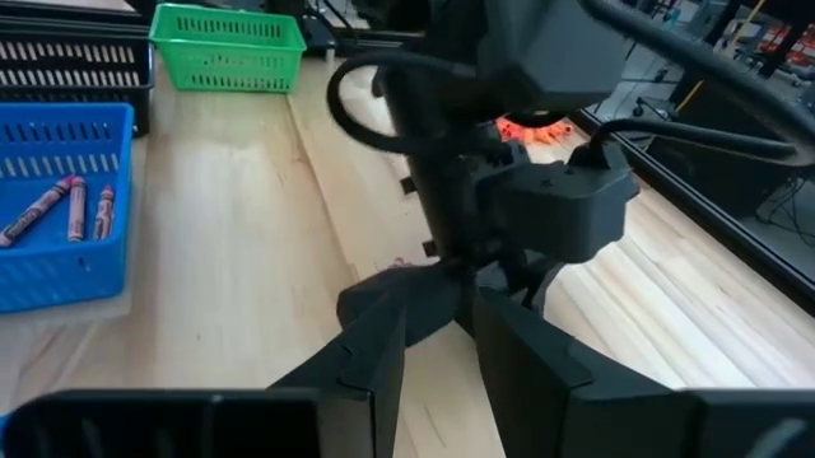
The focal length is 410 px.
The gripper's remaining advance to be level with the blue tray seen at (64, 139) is 20.8 centimeters.
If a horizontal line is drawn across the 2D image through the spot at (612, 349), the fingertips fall above it.
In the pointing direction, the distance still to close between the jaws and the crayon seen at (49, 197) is 18.0 centimeters.
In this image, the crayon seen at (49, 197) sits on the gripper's left.
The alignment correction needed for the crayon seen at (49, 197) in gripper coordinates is 26.1 centimeters left and 2.3 centimeters down.
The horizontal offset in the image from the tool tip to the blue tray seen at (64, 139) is 26.1 centimeters left.
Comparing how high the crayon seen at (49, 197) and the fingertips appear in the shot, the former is higher.
